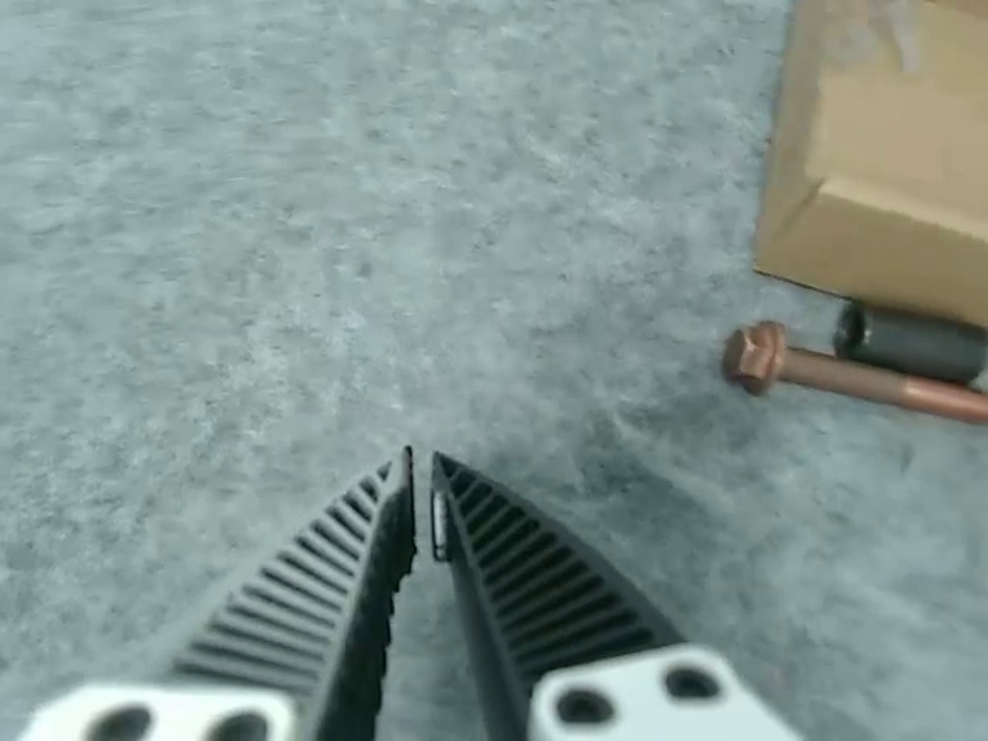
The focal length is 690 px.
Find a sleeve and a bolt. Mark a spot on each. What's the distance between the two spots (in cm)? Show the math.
Sleeve: at (911, 343), depth ~ 17.8 cm
Bolt: at (866, 378), depth ~ 17.9 cm
Gap in the image plane ~ 1.4 cm
Depth gap = 17.9 - 17.8 = 0.1 cm
Total distance = sqrt(gap in the image plane**2 + depth gap**2) = sqrt(1.4**2 + 0.1**2) = 1.4 cm
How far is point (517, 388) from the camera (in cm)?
18.4
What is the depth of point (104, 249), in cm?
20.0
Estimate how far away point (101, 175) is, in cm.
21.0
